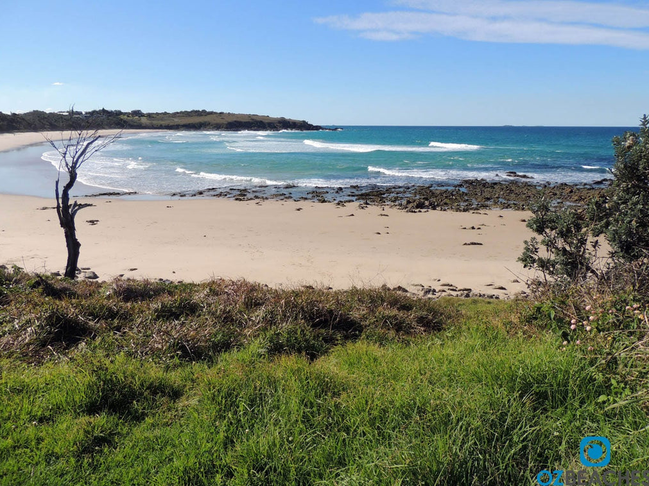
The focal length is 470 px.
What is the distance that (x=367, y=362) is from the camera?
12.8 ft

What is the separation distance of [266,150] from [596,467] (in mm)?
49689

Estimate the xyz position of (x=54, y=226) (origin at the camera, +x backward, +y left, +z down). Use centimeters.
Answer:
(-1439, 822, -50)

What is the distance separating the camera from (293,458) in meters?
2.64

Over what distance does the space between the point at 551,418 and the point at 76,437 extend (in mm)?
2860

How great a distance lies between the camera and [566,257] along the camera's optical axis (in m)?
6.04

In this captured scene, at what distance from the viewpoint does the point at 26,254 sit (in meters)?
10.9

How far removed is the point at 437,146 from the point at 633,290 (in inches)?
2434

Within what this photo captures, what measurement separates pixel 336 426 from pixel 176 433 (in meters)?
0.99

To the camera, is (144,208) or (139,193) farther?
(139,193)

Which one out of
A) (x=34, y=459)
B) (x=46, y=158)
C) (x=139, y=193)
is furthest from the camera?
(x=46, y=158)

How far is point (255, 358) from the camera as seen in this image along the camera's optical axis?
417 cm

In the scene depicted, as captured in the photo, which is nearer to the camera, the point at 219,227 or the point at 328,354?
the point at 328,354

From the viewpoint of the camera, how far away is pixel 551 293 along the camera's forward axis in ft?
15.6

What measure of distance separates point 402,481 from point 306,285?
570cm

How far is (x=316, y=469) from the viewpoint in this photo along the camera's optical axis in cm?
254

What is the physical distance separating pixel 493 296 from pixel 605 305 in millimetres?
4570

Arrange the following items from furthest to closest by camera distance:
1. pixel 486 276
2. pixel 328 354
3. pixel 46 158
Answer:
1. pixel 46 158
2. pixel 486 276
3. pixel 328 354

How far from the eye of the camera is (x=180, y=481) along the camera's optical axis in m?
2.52

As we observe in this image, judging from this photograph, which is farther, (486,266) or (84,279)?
(486,266)

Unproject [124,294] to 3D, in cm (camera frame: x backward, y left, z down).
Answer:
(-604, 256, 66)

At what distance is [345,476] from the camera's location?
2456 mm

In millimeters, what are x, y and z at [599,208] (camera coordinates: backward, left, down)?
(-5977, -3462, -441)
